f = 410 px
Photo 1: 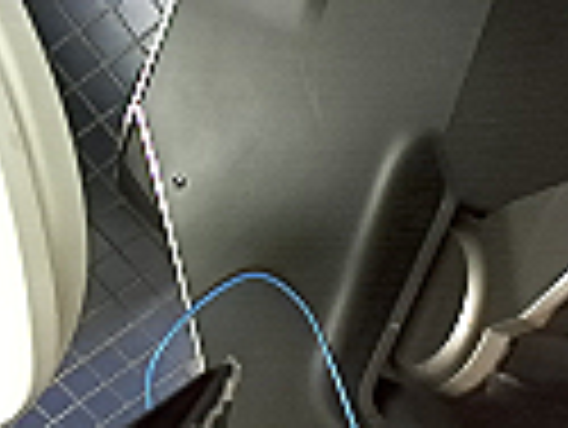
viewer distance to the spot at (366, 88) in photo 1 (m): 0.314
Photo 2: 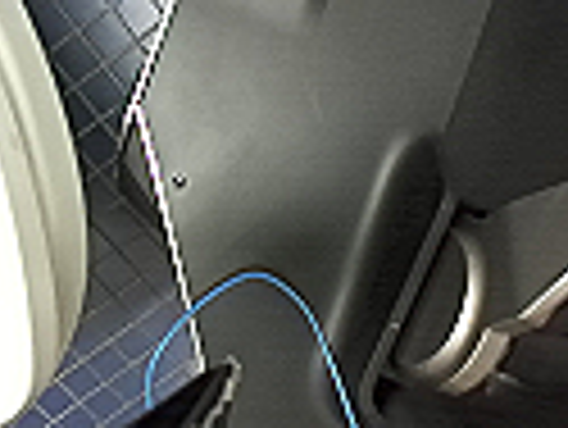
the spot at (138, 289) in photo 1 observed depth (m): 0.631
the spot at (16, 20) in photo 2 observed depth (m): 0.182
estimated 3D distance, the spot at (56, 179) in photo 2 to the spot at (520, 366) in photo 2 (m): 0.283
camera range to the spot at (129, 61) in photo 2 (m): 0.568
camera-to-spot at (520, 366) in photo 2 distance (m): 0.251
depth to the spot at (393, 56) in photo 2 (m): 0.317
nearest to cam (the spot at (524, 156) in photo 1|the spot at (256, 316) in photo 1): spot at (256, 316) in photo 1
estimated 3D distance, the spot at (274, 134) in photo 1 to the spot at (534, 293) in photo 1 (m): 0.194
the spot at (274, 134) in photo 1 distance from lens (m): 0.304
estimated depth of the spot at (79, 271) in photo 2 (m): 0.209
